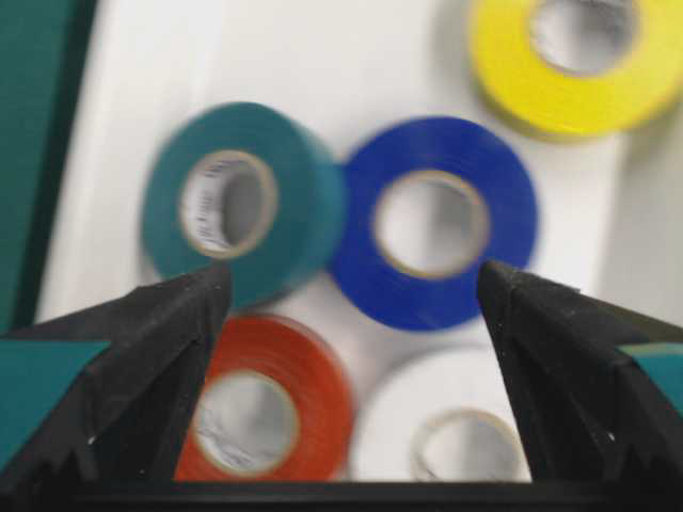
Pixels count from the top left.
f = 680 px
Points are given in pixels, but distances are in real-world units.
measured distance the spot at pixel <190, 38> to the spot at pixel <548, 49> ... 13.2 centimeters
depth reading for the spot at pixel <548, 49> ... 24.5 centimeters
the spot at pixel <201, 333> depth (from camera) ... 13.4 centimeters
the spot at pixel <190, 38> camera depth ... 25.7 centimeters
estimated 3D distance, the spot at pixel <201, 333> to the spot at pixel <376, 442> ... 11.2 centimeters
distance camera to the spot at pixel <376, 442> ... 22.8 centimeters
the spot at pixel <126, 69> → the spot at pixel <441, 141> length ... 11.0 centimeters
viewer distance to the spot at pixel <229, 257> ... 22.6 centimeters
